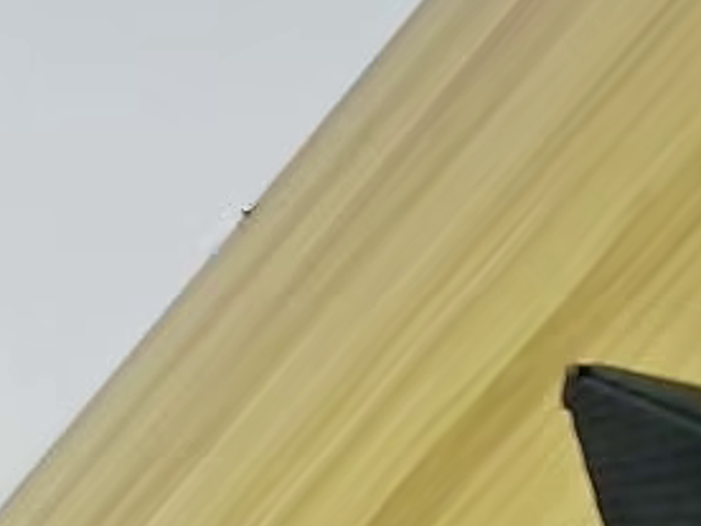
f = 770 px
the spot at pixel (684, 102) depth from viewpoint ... 15.0 in
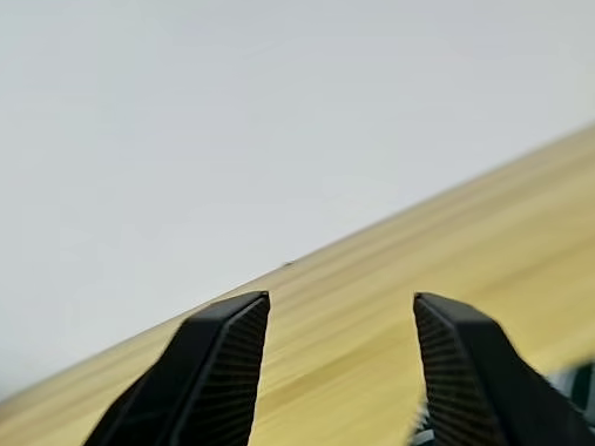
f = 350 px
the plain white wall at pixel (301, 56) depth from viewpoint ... 24.1 in
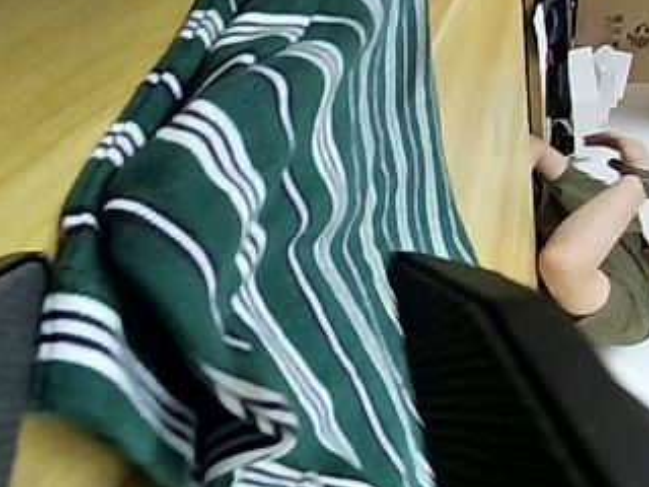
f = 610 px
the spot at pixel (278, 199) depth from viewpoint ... 6.5 in
